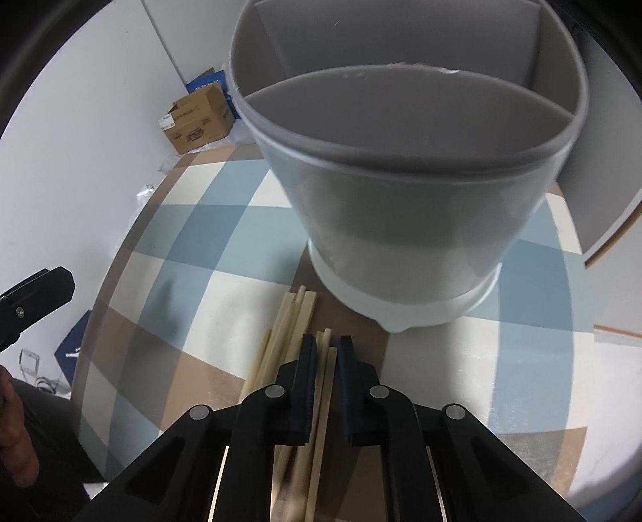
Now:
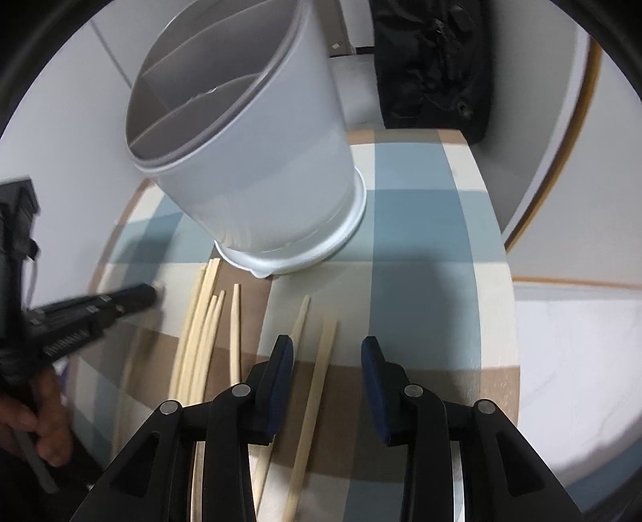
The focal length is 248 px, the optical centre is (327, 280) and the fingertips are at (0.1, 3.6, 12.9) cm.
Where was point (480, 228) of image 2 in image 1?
[579, 297]
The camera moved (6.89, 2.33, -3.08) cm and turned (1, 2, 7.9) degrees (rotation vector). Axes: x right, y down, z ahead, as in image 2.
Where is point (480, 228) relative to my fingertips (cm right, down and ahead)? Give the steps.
Match in image 1: (579, 297)
Lens distortion: too large to triangulate
Estimated depth ≈ 14.1 cm
Right of the camera ≈ 10.2 cm
Down from the camera ≈ -3.4 cm
From the fingertips = (right, down, depth) − fingertips = (10.2, -3.4, 14.1) − (0.1, 3.6, 12.9) = (10.1, -7.0, 1.2) cm
Between the fingers? no
